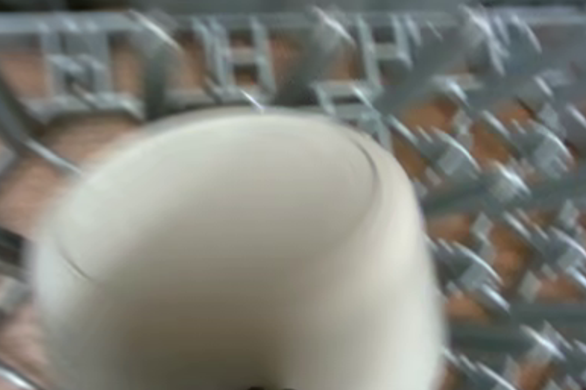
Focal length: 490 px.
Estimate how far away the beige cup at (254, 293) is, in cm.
12.0
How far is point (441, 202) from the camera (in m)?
0.181
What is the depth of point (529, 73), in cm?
20.5
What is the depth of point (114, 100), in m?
0.205
